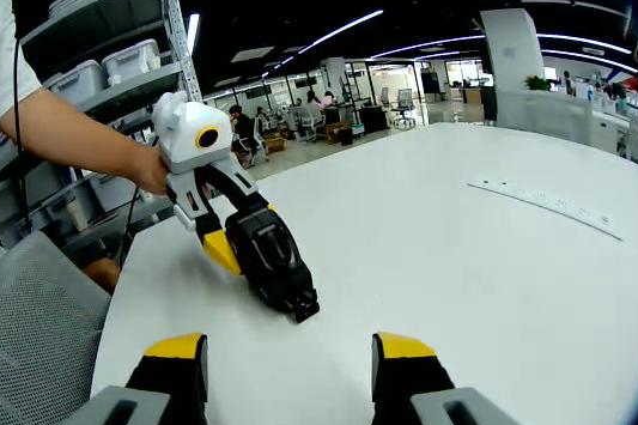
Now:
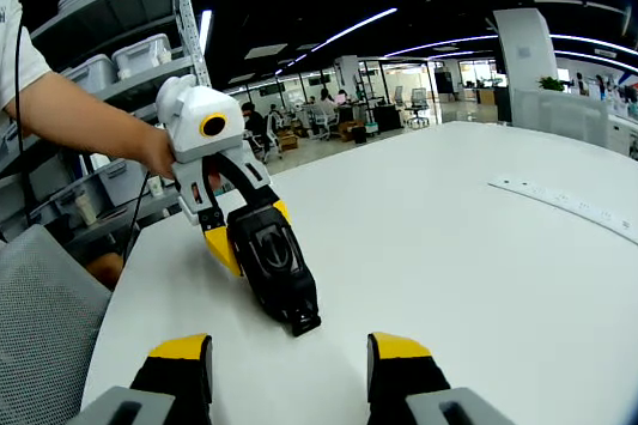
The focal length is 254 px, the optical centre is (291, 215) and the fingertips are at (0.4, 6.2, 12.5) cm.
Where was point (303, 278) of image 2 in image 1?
[300, 270]
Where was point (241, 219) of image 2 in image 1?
[242, 221]
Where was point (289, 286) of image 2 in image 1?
[287, 279]
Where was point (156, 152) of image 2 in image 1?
[148, 167]
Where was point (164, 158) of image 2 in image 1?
[156, 172]
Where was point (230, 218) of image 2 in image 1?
[230, 221]
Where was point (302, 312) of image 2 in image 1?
[302, 301]
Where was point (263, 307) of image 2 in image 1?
[264, 299]
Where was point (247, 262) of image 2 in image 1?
[245, 261]
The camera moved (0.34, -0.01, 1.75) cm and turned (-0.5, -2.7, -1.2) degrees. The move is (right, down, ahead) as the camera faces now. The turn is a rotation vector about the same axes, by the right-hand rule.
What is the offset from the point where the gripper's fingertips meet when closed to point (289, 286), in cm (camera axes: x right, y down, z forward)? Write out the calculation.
Match in image 1: (287, 279)
Lens distortion: small
With the camera's turn undone = (287, 279) rotated by (0.5, 2.7, 1.2) degrees = (298, 277)
Parallax in x = 298 - 289 = 9 px, too small to triangulate
Estimated depth ≈ 17.5 cm
Right of the camera = (x - centre x) * depth / focal length = (289 - 291) * 17.5 / 254 = -0.1 cm
Down from the camera = (y - centre y) * depth / focal length = (286 - 215) * 17.5 / 254 = 4.9 cm
Offset = (right, down, depth) - fingertips = (-0.1, 4.9, 17.5) - (0.4, 6.2, 12.5) = (-0.5, -1.3, 5.0) cm
If I closed now, would that point be between the fingertips? no
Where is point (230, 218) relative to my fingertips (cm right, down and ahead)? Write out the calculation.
Match in image 1: (230, 221)
Lens distortion: too large to triangulate
Estimated depth ≈ 20.0 cm
Right of the camera = (x - centre x) * depth / focal length = (230 - 291) * 20.0 / 254 = -4.8 cm
Down from the camera = (y - centre y) * depth / focal length = (218 - 215) * 20.0 / 254 = 0.2 cm
Offset = (right, down, depth) - fingertips = (-4.8, 0.2, 20.0) - (0.4, 6.2, 12.5) = (-5.2, -6.0, 7.5) cm
If I closed now, would that point be between the fingertips? no
